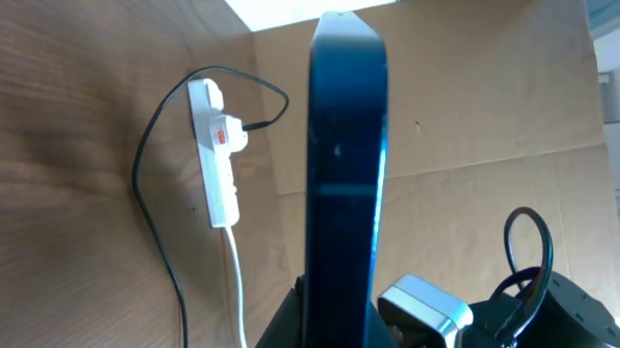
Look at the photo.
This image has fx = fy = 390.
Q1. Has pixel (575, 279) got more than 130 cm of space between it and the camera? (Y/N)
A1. N

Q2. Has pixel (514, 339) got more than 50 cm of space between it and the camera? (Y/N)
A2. N

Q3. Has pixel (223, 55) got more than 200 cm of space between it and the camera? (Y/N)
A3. N

